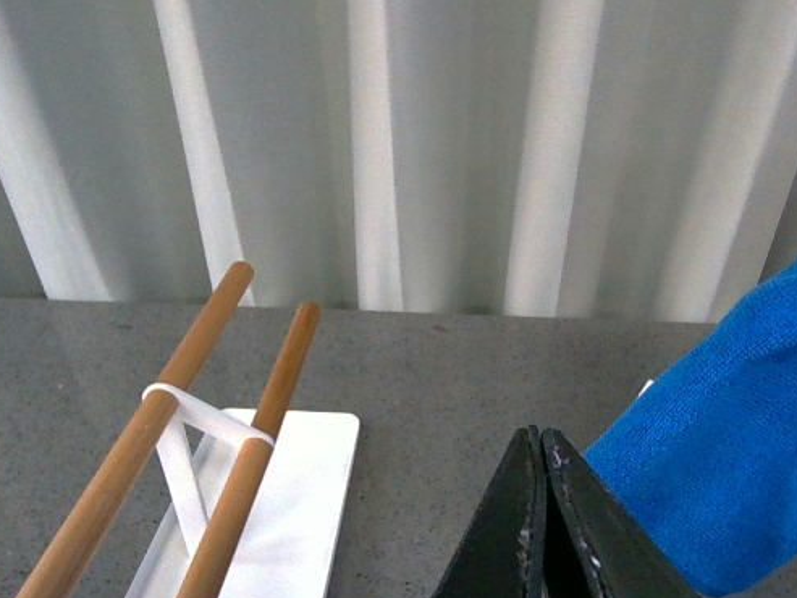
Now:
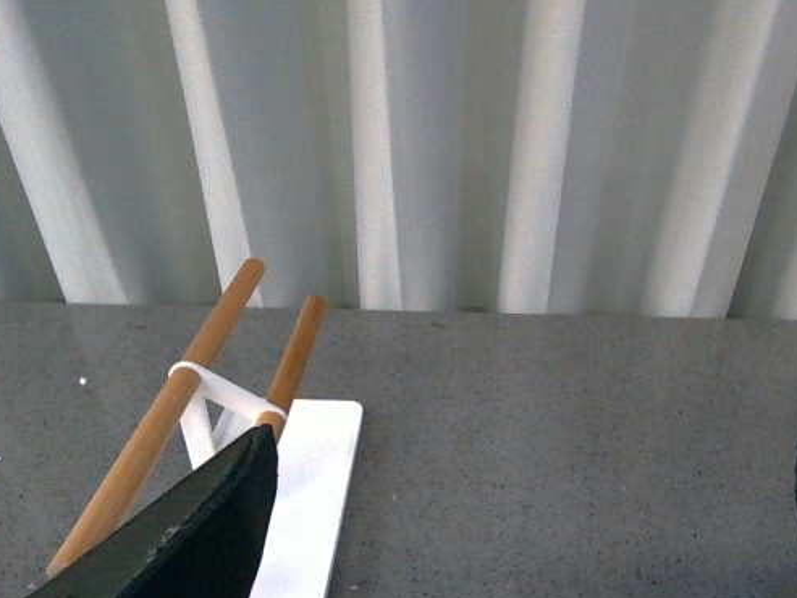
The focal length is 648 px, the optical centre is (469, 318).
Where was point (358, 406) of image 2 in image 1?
[354, 419]
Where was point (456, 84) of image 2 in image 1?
[464, 72]
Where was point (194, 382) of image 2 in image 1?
[171, 406]
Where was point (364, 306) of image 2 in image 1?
[363, 306]
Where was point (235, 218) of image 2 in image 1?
[225, 213]
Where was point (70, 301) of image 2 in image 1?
[51, 297]
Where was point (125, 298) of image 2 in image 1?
[108, 295]
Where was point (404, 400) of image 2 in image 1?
[404, 411]
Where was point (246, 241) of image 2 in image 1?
[237, 237]
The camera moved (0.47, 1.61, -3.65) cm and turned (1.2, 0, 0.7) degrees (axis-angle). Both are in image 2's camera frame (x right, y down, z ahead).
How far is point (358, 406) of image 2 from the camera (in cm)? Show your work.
In image 1: (354, 419)
Lens distortion: small
With the camera's turn undone = (354, 419) rotated by (-1.2, 0, -0.7) degrees = (355, 434)
Parallax in y = 434 − 406 = 28 px
Pixels from centre = 434 − 318 = 116 px
Depth = (focal length × move down − pixels from centre × move ahead) ÷ parallax = (648 × 1.61 − 116 × (-3.65)) ÷ 28 = (1043.28 − (-423.4)) ÷ 28 = 1466.68 ÷ 28 = 52.4 cm
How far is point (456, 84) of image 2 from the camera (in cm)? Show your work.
In image 1: (464, 72)
Lens distortion: small
With the camera's turn undone = (464, 72) rotated by (-1.2, 0, -0.7) degrees = (461, 87)
Parallax in x = 461 − 456 = 5 px, too small to triangulate
Estimated depth ≈ 55.6 cm
